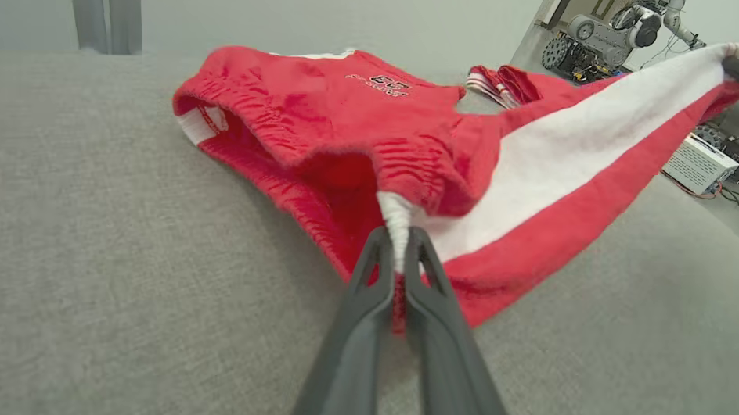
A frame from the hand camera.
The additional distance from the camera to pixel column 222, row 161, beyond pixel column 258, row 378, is 0.071 m.
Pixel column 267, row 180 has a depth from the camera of 0.180 m.
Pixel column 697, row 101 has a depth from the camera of 0.230 m.
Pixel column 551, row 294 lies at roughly 0.217 m from the camera.
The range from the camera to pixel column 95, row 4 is 0.491 m.
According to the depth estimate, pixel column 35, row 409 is 0.106 m from the camera.
